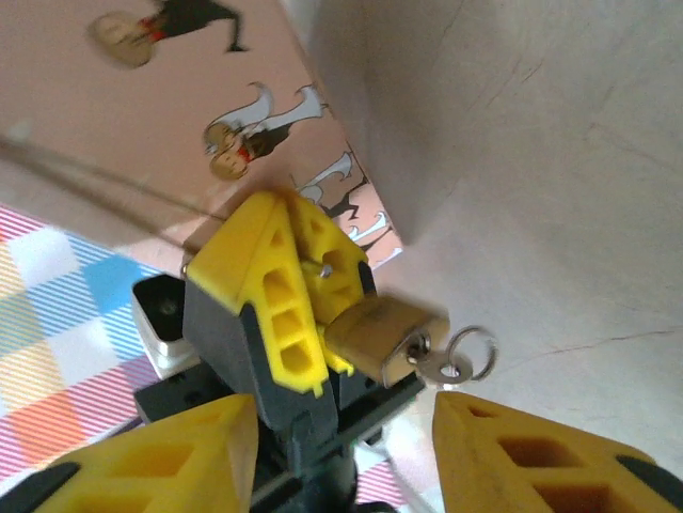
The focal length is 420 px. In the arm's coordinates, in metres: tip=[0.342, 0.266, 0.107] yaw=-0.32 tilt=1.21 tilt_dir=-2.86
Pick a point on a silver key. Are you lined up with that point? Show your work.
Silver key: pixel (441, 367)
Spot straight below the gripper: (654, 261)
Gap right in the picture ≈ -0.003 m
Gap up in the picture ≈ -0.011 m
Picture right, in the arm's axes = (cos(yaw), sin(yaw)) = (cos(-0.32), sin(-0.32)) = (0.949, -0.315)
Picture up, in the arm's axes = (-sin(yaw), cos(yaw)) = (0.315, 0.949)
Move = gap right · picture right + gap up · picture up = -0.003 · (0.949, -0.315) + (-0.011) · (0.315, 0.949) = (-0.006, -0.009) m
Goal = tip + move = (0.342, 0.266) + (-0.006, -0.009) = (0.336, 0.257) m
Distance to move = √((-0.006)² + (-0.009)²) = 0.011 m
Lined up (within 0.02 m)? 0.011 < 0.02, so yes
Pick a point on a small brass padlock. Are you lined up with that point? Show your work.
Small brass padlock: pixel (380, 333)
Spot straight below the gripper: (654, 261)
Gap right in the picture ≈ -0.018 m
Gap up in the picture ≈ -0.013 m
Picture right, in the arm's axes = (cos(yaw), sin(yaw)) = (cos(-0.32), sin(-0.32)) = (0.949, -0.315)
Picture up, in the arm's axes = (-sin(yaw), cos(yaw)) = (0.315, 0.949)
Move = gap right · picture right + gap up · picture up = -0.018 · (0.949, -0.315) + (-0.013) · (0.315, 0.949) = (-0.021, -0.007) m
Goal = tip + move = (0.342, 0.266) + (-0.021, -0.007) = (0.321, 0.259) m
Distance to move = √((-0.021)² + (-0.007)²) = 0.022 m
Lined up (within 0.02 m)? 0.022 ≥ 0.02, so no
